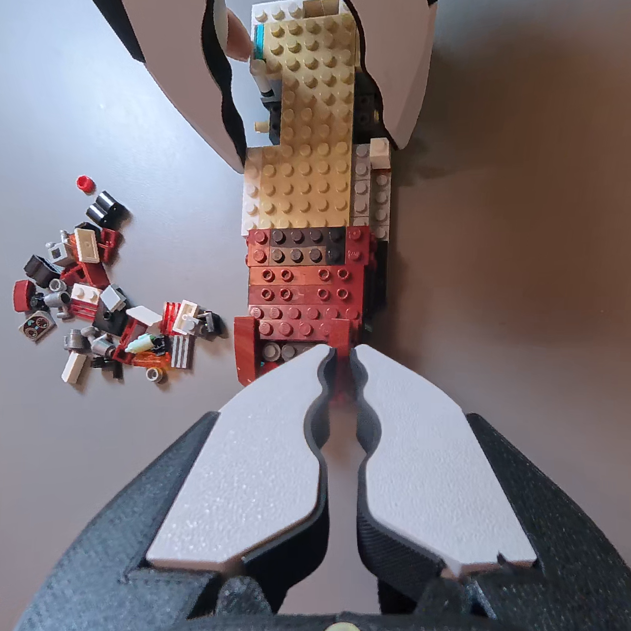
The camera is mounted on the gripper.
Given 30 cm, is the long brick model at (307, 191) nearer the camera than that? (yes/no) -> Yes.
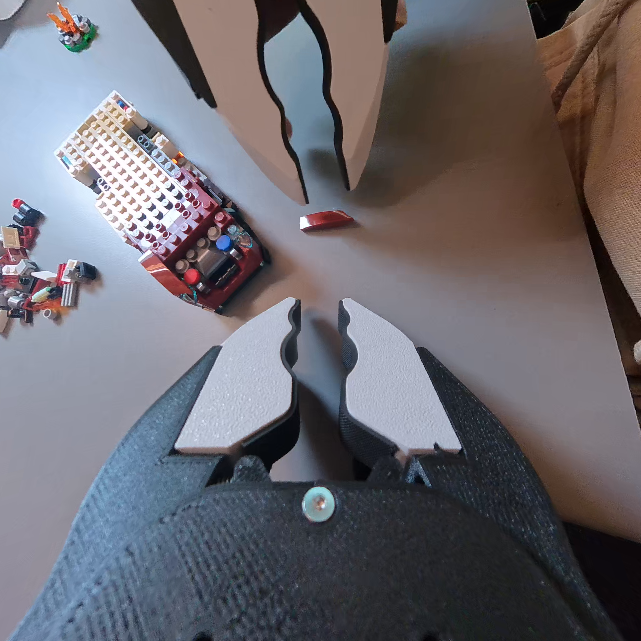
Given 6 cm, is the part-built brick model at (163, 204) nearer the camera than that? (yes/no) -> No.
